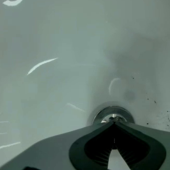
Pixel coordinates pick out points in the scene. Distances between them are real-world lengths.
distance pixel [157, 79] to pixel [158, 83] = 1.3 centimeters
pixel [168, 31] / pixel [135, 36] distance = 15.3 centimeters
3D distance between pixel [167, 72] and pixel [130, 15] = 23.9 centimeters
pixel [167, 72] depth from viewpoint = 15.6 centimeters
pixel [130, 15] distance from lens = 18.7 centimeters
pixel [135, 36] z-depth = 19.3 centimeters
